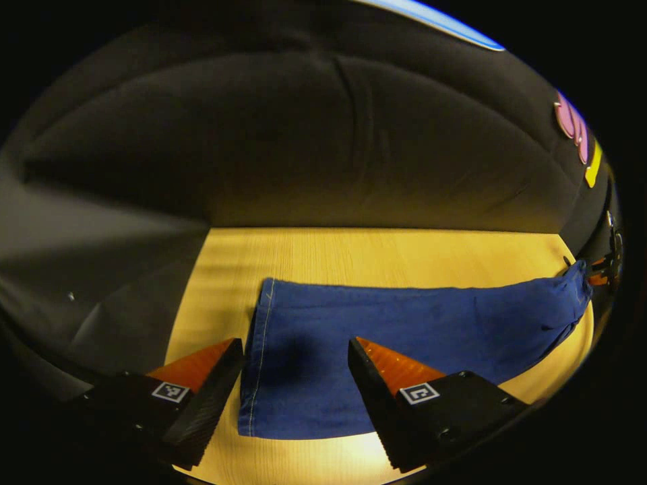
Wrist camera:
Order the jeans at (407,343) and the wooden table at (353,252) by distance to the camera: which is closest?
The jeans
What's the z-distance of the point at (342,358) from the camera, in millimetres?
208 millimetres
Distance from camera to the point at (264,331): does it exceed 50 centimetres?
No
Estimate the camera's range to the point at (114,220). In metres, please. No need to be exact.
0.18 metres
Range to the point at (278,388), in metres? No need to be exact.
0.18 metres
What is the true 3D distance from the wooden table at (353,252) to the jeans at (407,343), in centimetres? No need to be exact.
17 centimetres
